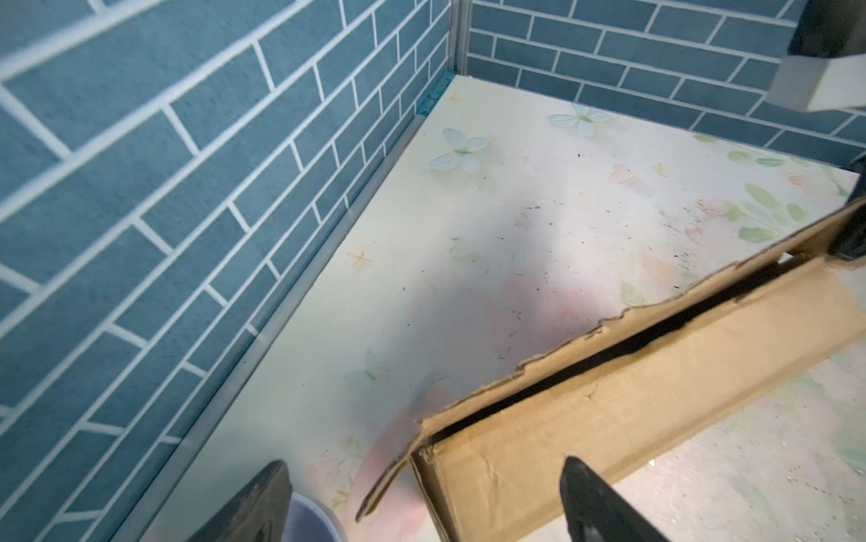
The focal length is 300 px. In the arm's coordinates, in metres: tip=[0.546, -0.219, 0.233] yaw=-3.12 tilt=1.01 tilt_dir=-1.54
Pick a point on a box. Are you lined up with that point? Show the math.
Box: pixel (610, 398)
Spot straight below the gripper: (421, 480)
Gap right in the image ~ 0.098 m
Gap up in the image ~ 0.032 m
Image right, in the arm's axes = (cos(yaw), sin(yaw)) = (cos(-3.12), sin(-3.12)) = (-1.000, -0.022)
Image up, in the arm's axes = (-sin(yaw), cos(yaw)) = (0.022, -1.000)
Move = gap right * image right + gap up * image up = 0.098 * (-1.000, -0.022) + 0.032 * (0.022, -1.000) = (-0.097, -0.034) m
New position = tip + move = (0.546, -0.219) + (-0.097, -0.034) = (0.449, -0.253) m
Length of the move = sqrt((-0.097)**2 + (-0.034)**2) = 0.103 m
Lined up (within 0.02 m)? 0.103 >= 0.02, so no
